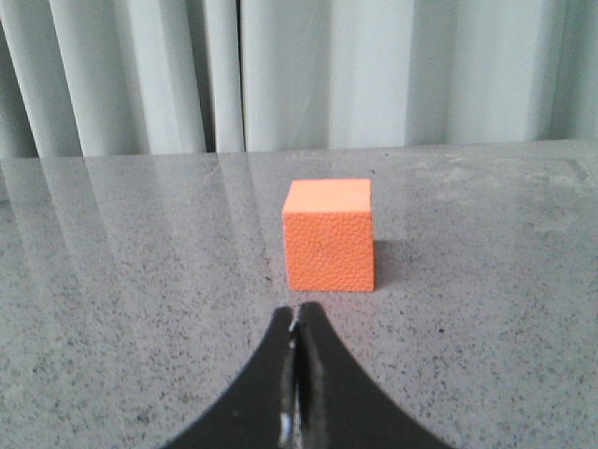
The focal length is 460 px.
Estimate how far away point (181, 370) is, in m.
0.25
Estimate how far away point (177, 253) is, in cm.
38.8
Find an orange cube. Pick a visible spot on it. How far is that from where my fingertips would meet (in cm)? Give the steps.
Where the fingertips would meet: at (307, 340), depth: about 11.7 cm
Orange cube: at (327, 212), depth: about 29.4 cm
Forward = object depth - fingertip depth = 29.4 - 11.7 = 17.7 cm
Right of the fingertips: about 1.7 cm
Down from the fingertips: about -3.2 cm
Total distance = sqrt(forward^2 + right^2 + down^2) = sqrt(17.7^2 + 1.7^2 + (-3.2)^2) = 18.1 cm
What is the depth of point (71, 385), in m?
0.25
